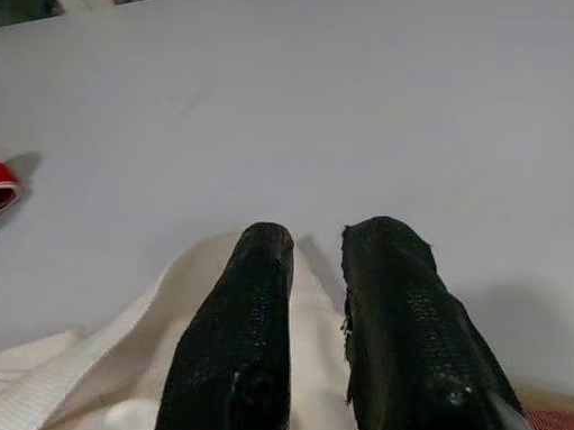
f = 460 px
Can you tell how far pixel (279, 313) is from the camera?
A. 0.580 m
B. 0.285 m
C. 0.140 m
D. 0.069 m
D
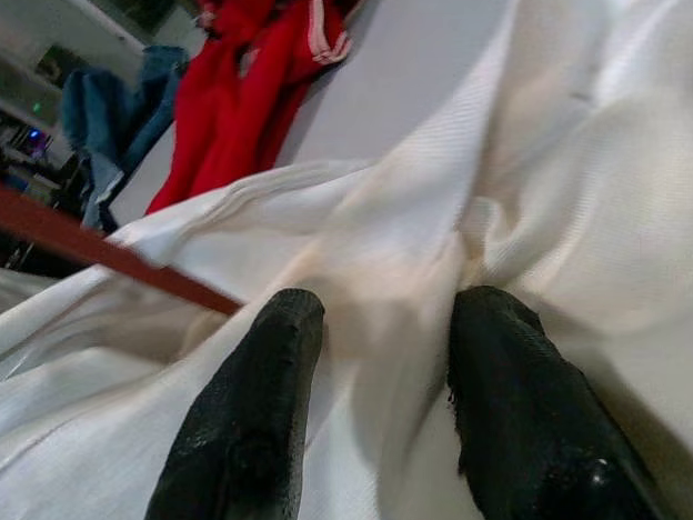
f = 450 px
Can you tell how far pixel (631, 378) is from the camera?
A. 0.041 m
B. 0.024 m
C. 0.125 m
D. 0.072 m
D
